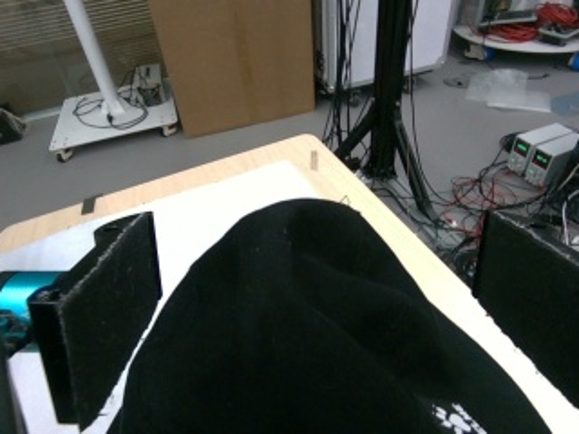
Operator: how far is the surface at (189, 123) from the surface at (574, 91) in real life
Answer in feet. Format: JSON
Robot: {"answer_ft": 6.8}
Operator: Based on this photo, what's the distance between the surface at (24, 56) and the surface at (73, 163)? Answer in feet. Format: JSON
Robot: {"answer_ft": 2.8}
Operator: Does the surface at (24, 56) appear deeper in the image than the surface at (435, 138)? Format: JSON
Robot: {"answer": true}
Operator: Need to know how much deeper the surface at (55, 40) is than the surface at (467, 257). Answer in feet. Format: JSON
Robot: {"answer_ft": 3.0}
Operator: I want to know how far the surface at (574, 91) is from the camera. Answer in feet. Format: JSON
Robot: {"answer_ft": 7.1}
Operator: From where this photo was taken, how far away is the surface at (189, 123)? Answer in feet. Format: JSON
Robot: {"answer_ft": 6.8}
